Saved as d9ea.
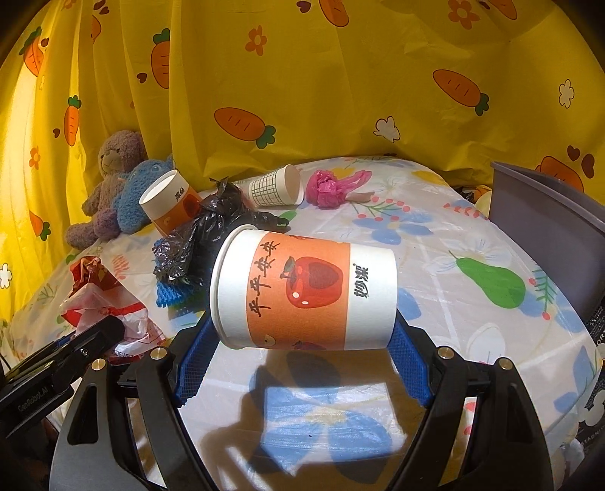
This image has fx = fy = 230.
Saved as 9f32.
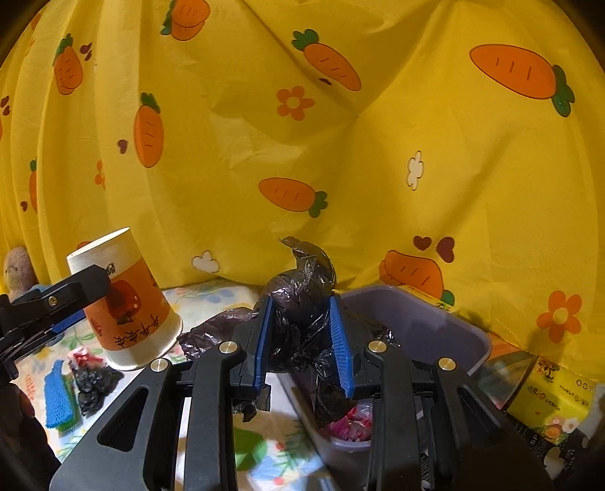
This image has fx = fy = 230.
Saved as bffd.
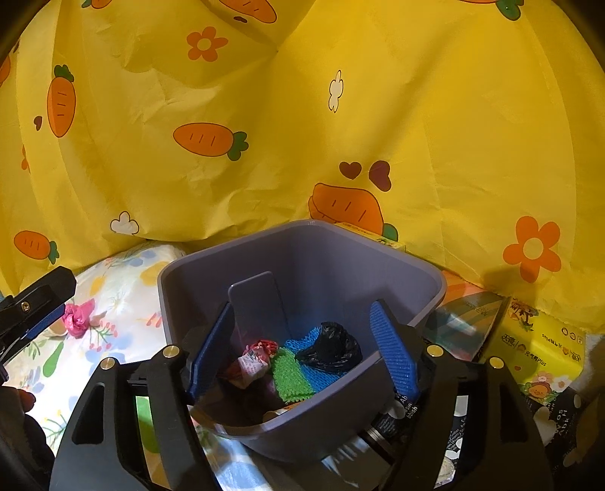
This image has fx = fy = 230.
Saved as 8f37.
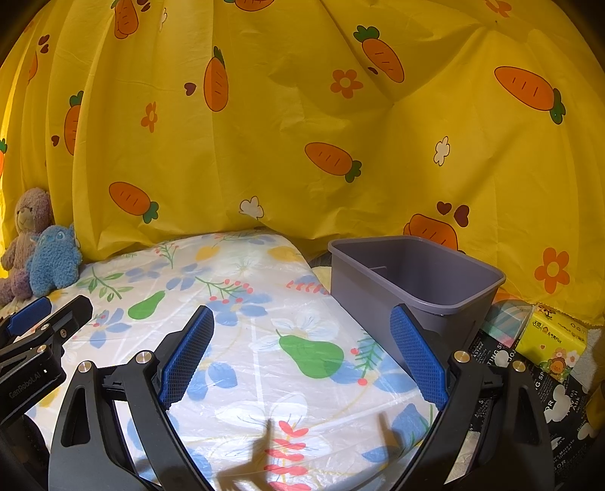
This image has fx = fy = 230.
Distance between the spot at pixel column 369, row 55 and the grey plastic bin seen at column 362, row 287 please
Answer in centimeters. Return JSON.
{"answer_cm": 54.1}
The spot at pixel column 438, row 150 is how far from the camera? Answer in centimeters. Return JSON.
{"answer_cm": 43.9}
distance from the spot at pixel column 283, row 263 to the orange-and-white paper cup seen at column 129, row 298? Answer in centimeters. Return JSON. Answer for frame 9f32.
{"answer_cm": 48.4}
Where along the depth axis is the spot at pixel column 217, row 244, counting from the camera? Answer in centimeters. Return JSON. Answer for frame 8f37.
{"answer_cm": 52.6}
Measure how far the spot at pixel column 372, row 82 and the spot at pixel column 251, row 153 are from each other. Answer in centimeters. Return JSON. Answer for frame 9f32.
{"answer_cm": 31.3}
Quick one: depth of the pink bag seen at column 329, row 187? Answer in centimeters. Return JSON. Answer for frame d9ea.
{"answer_cm": 33.4}
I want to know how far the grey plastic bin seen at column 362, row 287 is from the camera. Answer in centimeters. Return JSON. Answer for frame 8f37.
{"answer_cm": 28.4}
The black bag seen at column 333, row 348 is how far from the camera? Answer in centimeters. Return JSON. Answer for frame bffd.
{"answer_cm": 29.0}
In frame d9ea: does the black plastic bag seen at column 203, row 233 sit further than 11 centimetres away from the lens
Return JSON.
{"answer": true}
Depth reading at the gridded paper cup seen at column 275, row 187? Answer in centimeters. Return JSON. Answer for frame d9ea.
{"answer_cm": 35.7}
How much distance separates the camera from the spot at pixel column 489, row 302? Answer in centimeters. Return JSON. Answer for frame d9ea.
{"answer_cm": 14.9}
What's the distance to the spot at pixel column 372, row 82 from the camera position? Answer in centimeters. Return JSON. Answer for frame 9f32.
{"answer_cm": 36.3}
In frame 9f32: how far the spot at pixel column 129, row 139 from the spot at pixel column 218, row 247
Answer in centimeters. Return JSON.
{"answer_cm": 31.4}
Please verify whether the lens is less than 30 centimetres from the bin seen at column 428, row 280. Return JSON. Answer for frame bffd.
{"answer": true}
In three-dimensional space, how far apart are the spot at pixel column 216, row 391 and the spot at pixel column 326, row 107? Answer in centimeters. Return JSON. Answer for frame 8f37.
{"answer_cm": 63.7}
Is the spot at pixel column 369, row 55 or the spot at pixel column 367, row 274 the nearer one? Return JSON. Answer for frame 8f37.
{"answer": "spot at pixel column 367, row 274"}
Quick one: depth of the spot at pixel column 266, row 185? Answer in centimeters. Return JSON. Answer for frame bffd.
{"answer_cm": 53.3}
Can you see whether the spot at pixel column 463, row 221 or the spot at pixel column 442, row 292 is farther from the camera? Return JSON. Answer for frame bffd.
{"answer": "spot at pixel column 463, row 221"}
